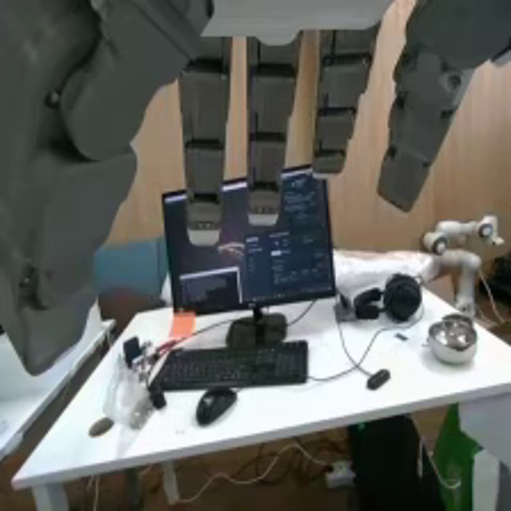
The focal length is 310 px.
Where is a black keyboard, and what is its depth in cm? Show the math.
Pixel: (286, 363)
Endpoints: (157, 373), (307, 361)
Size in pixels = √((307 - 157)² + (373 - 361)²) = 150 px
Real size ≈ 43.7 cm
Distance = focal length × real size / size in pixels = 310 × 43.7 / 150 = 90.3 cm
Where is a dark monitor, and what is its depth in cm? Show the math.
Pixel: (288, 261)
Endpoints: (170, 256), (330, 235)
Size in pixels = √((330 - 170)² + (256 - 235)²) = 161 px
Real size ≈ 52.9 cm
Distance = focal length × real size / size in pixels = 310 × 52.9 / 161 = 101.9 cm
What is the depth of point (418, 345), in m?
0.856
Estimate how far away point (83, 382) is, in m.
1.151
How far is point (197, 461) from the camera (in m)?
1.654
